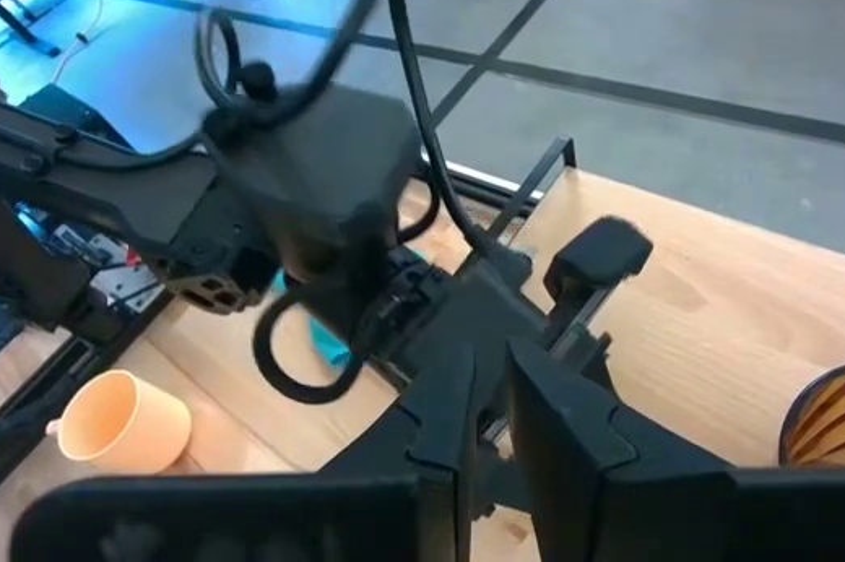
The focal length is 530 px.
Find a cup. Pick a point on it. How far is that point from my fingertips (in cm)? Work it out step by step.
Where the fingertips would meet: pixel (502, 358), depth ~ 10.9 cm
Cup: pixel (140, 424), depth ~ 49.4 cm
Forward = object depth - fingertip depth = 49.4 - 10.9 = 38.5 cm
Right of the fingertips ~ -30.2 cm
Down from the fingertips ~ 12.8 cm
Distance = sqrt(forward**2 + right**2 + down**2) = sqrt(38.5**2 + (-30.2)**2 + 12.8**2) = 50.6 cm
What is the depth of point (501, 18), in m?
2.375
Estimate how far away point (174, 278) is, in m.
0.251
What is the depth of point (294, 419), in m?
0.541
